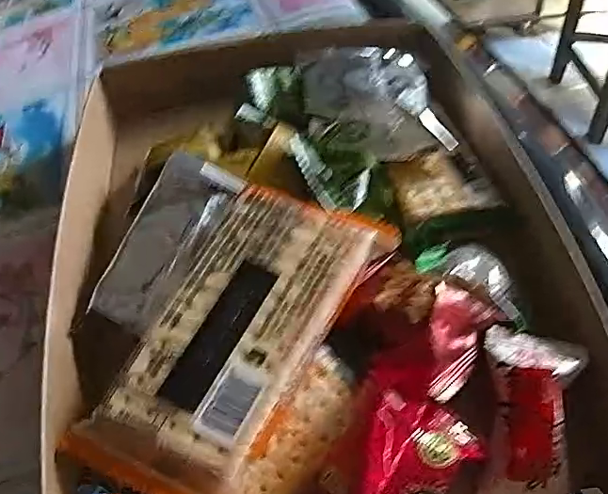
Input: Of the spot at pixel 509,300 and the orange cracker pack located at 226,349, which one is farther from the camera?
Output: the spot at pixel 509,300
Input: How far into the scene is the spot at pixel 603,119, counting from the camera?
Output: ~1380 millimeters
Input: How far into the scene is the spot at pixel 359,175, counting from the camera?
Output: ~241 millimeters
